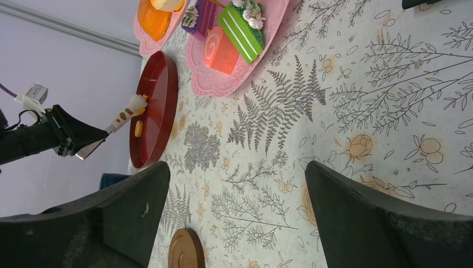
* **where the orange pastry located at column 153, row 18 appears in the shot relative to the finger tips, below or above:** above
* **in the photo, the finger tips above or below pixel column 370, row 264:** above
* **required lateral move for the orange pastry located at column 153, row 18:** left
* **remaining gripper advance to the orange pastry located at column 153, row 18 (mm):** 208
